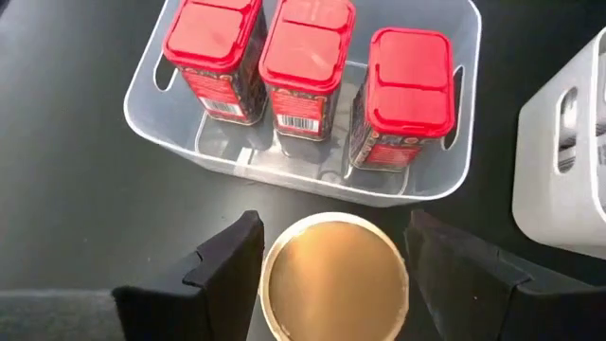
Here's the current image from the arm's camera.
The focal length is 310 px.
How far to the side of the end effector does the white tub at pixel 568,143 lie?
For the white tub at pixel 568,143: 15.4 cm right.
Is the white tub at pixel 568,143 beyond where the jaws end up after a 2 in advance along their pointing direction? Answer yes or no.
yes
